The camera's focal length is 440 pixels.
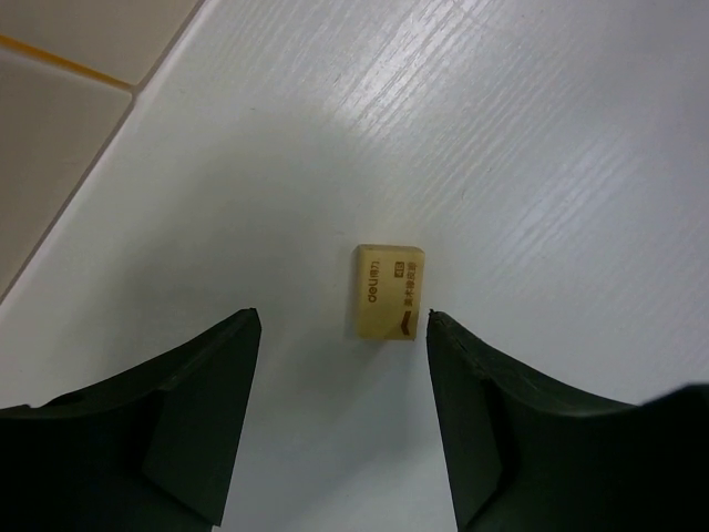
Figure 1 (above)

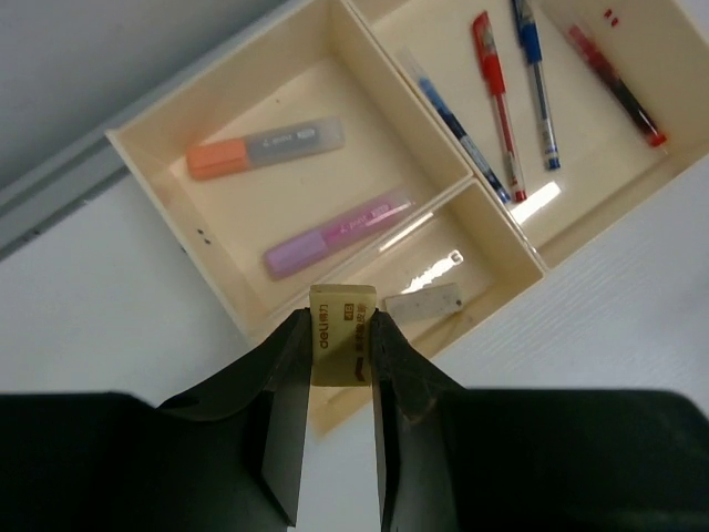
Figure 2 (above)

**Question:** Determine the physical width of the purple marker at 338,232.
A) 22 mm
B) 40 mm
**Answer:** A) 22 mm

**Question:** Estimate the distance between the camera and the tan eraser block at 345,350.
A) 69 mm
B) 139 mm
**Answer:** B) 139 mm

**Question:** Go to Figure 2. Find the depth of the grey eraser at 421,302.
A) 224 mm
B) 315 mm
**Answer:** B) 315 mm

